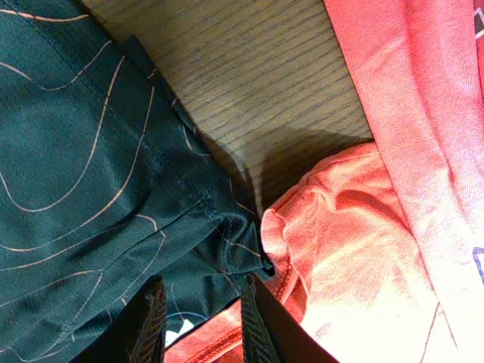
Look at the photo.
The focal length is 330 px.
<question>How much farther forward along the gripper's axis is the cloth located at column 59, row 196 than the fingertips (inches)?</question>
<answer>2.4 inches</answer>
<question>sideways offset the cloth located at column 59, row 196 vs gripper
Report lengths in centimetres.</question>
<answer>6.5 centimetres to the left</answer>
